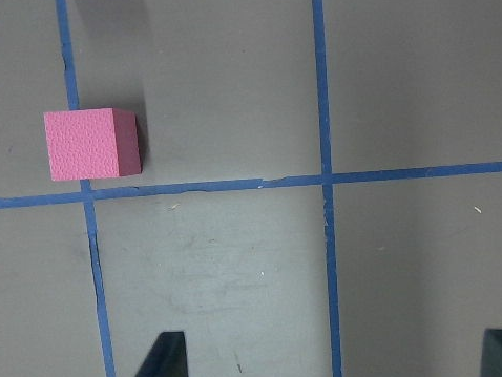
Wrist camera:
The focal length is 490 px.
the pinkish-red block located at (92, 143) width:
7.7 cm.
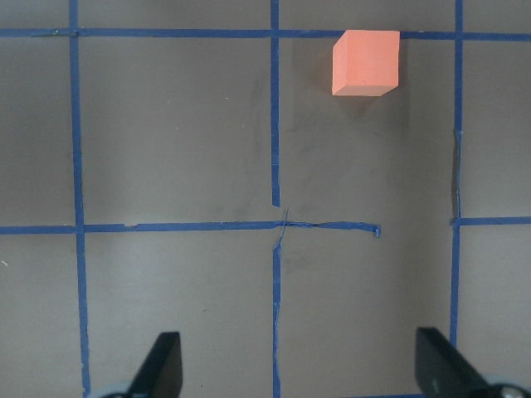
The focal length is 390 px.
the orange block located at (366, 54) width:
7.8 cm.
